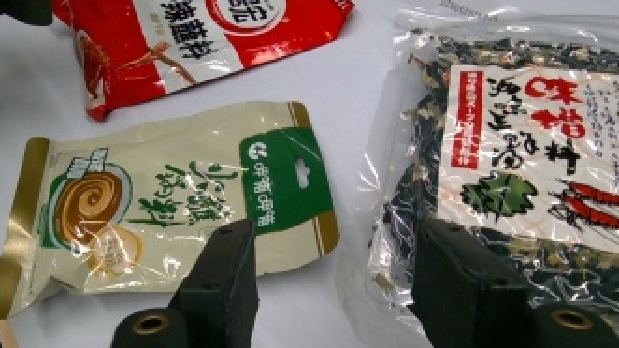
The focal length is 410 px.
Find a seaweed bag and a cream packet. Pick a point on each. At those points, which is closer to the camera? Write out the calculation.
Seaweed bag: at (552, 156), depth ≈ 20.9 cm
Cream packet: at (159, 197), depth ≈ 23.4 cm
Compare the depths: 20.9 < 23.4
Closer: seaweed bag
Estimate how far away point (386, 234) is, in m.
0.20
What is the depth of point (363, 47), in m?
0.29
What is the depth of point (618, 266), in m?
0.18
